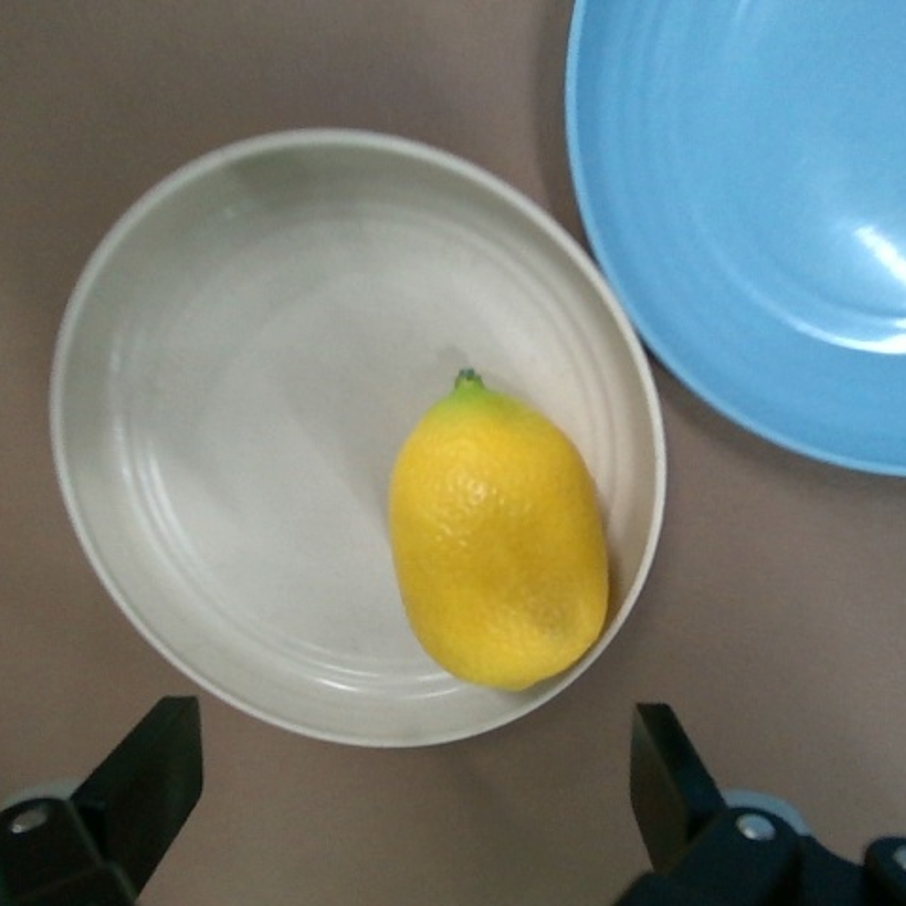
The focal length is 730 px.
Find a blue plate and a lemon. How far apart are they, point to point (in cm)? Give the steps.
Blue plate: at (822, 184), depth ≈ 19.6 cm
Lemon: at (493, 518), depth ≈ 19.0 cm
Gap in the image plane ≈ 12.6 cm
Depth gap = 19.6 - 19.0 = 0.6 cm
Total distance = √(gap in the image plane² + depth gap²) = √(12.6² + 0.6²) = 12.6 cm
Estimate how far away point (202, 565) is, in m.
0.26
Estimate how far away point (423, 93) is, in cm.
21.1
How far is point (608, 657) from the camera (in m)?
0.25
